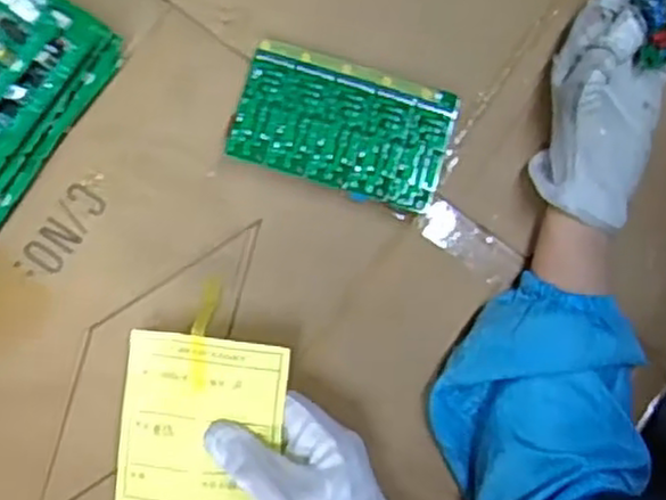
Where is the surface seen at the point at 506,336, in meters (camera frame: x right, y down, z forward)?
(0.100, 0.050, 0.465)

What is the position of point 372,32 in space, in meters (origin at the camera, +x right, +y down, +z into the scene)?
(0.027, -0.144, 0.535)

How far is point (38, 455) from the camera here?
20.49 inches

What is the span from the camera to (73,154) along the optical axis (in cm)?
52.9

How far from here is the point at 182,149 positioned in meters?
0.528

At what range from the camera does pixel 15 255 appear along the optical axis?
52.4 cm

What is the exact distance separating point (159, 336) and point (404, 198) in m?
0.168

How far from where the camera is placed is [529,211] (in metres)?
0.517

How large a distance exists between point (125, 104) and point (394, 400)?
256 mm

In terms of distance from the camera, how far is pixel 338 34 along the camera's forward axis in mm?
534

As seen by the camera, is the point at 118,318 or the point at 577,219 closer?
the point at 577,219

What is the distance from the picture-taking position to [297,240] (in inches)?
20.54

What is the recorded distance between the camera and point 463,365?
1.566 feet

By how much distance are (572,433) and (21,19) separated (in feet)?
1.221

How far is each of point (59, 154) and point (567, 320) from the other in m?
0.332

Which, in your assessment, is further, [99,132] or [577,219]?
[99,132]

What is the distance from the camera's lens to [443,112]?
0.497 m

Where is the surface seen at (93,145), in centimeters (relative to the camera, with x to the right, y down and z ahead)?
(-15.2, -6.7, 52.8)

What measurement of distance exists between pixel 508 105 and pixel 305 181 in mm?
142

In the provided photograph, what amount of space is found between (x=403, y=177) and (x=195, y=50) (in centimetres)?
16.0
